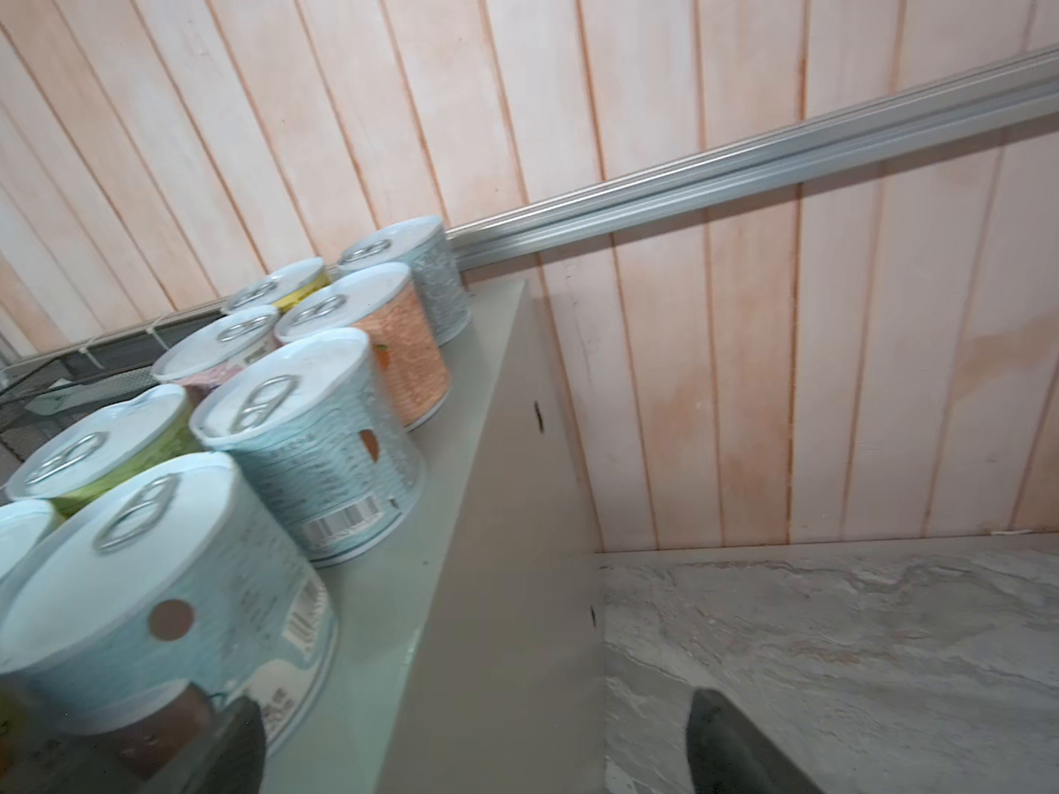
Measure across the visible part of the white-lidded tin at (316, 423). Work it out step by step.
Real size ~ 8.9 cm
Endpoints: (259, 361), (403, 517)
Size in pixels = sqrt((403 - 259)**2 + (517 - 361)**2) = 212 px
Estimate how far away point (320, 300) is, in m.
0.272
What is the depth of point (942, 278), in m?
0.394
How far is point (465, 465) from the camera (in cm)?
22.2
